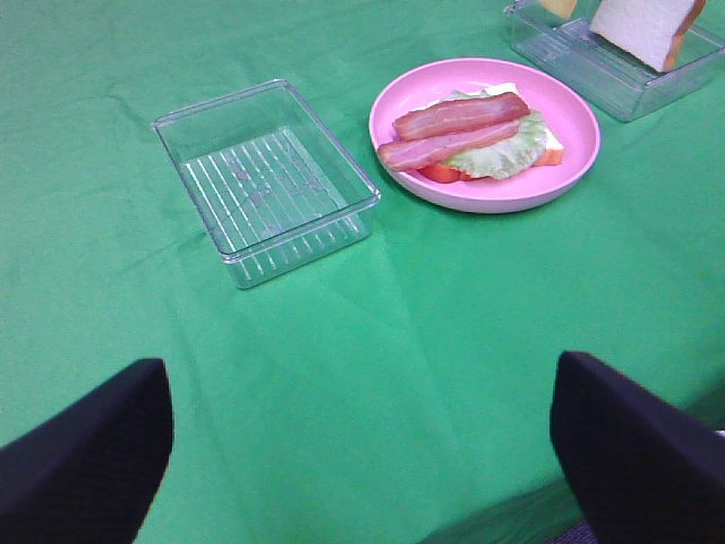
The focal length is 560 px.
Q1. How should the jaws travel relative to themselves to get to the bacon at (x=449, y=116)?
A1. 89 millimeters right / 1 millimeter up / 428 millimeters forward

